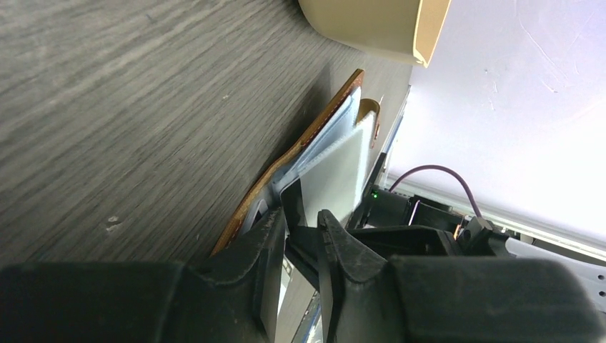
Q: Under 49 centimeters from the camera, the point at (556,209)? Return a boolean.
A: false
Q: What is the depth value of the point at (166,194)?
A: approximately 8.1 centimeters
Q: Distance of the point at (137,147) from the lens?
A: approximately 6.8 centimeters
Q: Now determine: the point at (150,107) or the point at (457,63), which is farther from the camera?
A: the point at (457,63)
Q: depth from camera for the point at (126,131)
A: approximately 6.4 centimeters
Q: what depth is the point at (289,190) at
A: approximately 14.5 centimeters
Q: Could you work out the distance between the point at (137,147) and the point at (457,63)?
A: approximately 64.8 centimeters
